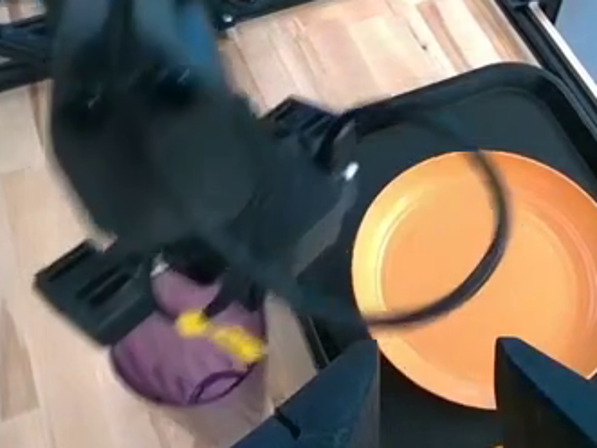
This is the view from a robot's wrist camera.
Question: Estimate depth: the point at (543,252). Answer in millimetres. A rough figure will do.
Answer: 533mm, roughly.

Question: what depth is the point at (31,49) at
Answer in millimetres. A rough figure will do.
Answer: Its depth is about 666mm.

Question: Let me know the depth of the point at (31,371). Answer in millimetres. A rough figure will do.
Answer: 542mm, roughly.

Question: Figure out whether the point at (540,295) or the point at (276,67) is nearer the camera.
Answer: Looks like the point at (540,295).

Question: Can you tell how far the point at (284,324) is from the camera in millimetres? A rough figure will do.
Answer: I'd say 536mm.

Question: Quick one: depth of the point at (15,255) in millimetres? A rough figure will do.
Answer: Somewhere near 598mm.

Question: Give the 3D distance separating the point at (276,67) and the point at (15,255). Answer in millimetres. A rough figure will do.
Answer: Estimated: 329mm.

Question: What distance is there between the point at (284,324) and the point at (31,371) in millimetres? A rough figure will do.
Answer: Somewhere around 222mm.

